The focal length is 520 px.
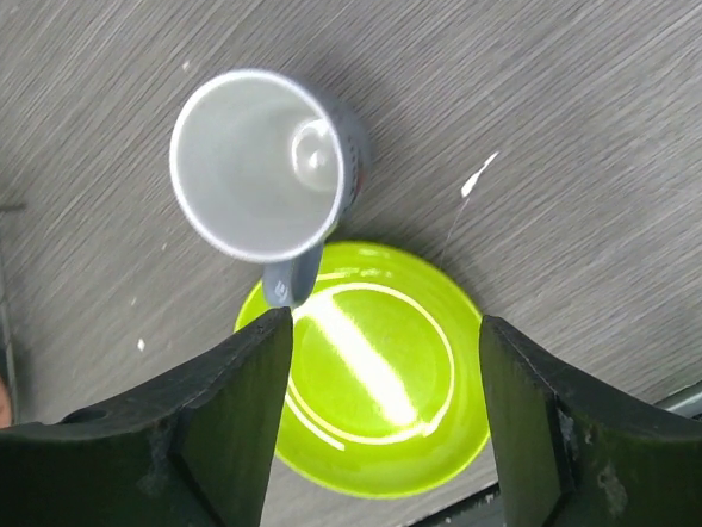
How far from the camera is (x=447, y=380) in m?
0.278

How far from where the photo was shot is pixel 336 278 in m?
0.277

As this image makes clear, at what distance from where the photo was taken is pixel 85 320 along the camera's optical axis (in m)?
0.346

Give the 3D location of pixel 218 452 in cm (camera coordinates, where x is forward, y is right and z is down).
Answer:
(8.9, -2.2, 3.2)

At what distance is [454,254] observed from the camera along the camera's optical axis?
0.266 metres

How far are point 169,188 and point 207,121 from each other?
11.4 centimetres

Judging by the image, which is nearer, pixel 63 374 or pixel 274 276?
pixel 274 276

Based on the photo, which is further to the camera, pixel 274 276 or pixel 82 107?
pixel 82 107

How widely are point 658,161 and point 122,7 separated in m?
0.284

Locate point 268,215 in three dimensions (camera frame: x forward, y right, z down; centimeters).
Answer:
(22.3, -3.4, -2.0)

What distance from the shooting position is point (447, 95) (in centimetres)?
24.7

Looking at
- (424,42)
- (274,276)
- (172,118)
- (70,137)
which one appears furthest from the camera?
(70,137)

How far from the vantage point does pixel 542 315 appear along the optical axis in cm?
26.0

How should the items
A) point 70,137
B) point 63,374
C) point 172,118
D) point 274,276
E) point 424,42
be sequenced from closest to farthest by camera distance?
point 274,276 < point 424,42 < point 172,118 < point 70,137 < point 63,374

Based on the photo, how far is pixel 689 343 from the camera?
0.242 metres

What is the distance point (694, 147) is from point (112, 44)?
0.301m

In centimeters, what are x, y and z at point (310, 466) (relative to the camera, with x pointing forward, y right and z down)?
(30.6, -2.3, 12.1)

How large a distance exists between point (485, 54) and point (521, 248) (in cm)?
9.5

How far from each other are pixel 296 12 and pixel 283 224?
0.116 meters

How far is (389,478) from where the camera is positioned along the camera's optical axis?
295 millimetres

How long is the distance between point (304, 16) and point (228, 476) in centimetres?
22.9

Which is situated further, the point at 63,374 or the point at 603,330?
the point at 63,374

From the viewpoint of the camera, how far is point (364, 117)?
0.858ft
